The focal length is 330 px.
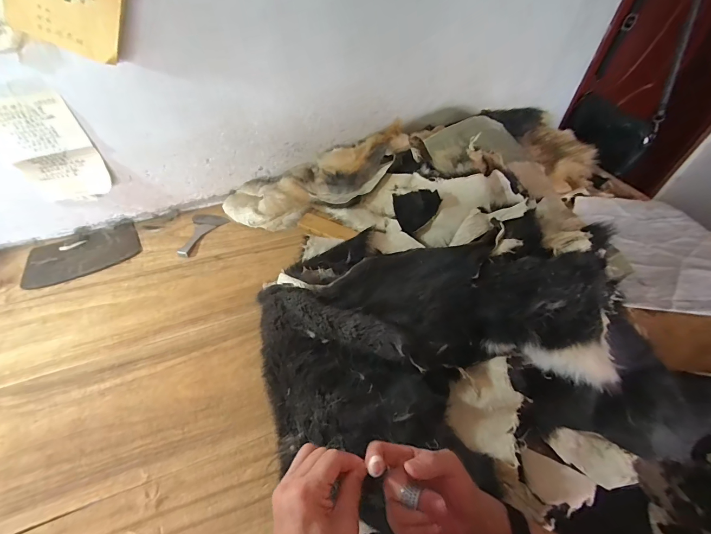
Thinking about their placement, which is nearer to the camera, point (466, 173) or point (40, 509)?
point (40, 509)

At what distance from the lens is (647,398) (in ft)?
1.584

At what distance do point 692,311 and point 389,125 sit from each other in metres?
0.730

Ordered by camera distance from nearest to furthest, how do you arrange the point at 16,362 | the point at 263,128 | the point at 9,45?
the point at 9,45 < the point at 16,362 < the point at 263,128

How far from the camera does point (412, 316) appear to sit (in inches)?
19.15

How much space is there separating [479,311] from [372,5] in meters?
0.603

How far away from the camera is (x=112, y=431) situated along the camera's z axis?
19.35 inches

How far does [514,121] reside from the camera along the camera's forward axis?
0.895 meters

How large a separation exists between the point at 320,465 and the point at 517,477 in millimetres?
280

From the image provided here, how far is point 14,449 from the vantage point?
18.62 inches

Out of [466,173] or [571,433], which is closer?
[571,433]

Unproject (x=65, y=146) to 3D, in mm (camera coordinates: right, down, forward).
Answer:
(-541, -224, 620)

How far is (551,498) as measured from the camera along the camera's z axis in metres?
0.449

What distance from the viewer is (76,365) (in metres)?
0.556

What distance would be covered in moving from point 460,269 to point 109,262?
706 millimetres

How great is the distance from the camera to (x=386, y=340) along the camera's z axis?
1.474 feet

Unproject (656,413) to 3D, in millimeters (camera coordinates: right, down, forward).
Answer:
(434, 211, 478)

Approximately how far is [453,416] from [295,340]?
247mm

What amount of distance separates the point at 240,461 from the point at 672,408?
0.629 metres

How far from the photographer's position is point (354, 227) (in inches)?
30.07

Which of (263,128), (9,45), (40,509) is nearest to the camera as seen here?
(40,509)

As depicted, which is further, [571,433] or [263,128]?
[263,128]

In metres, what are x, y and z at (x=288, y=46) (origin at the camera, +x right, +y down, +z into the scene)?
(-0.128, -0.422, 0.637)
